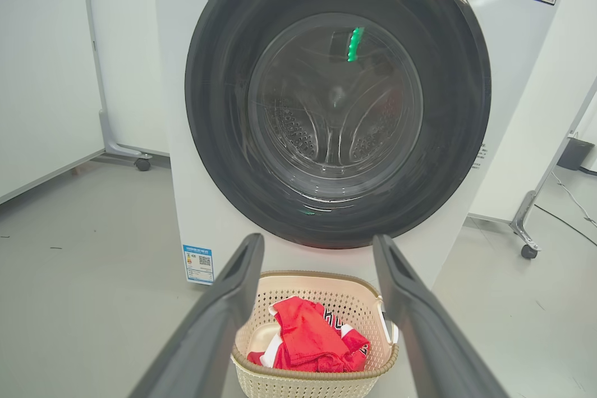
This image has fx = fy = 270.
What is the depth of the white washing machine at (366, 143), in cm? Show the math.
Physical size ≈ 50.3 cm
Opposite edges: (169, 143), (499, 143)
Apparent size = 499 - 169 = 330 px
Distance from the camera = focal length * physical size / apparent size = 270 * 50.3 / 330 = 41.2 cm
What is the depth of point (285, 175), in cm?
46.4
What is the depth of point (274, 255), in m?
0.54
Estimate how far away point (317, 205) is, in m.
0.46
